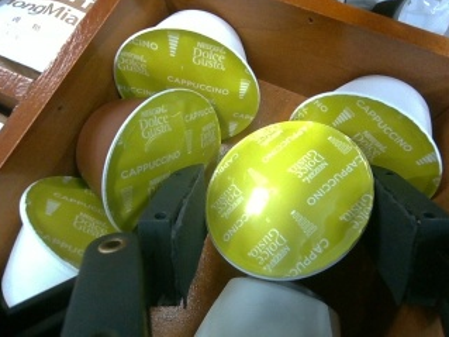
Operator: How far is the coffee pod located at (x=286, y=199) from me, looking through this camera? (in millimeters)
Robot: That's 76 millimeters.
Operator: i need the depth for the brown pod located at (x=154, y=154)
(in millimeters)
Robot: 93 millimeters from the camera.
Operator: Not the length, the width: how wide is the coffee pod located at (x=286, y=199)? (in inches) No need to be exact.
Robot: That'd be about 2 inches.
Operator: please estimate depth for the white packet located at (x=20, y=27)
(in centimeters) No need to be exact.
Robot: Around 11 centimeters.
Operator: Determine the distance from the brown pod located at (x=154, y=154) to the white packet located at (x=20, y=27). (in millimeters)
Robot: approx 72 millimeters
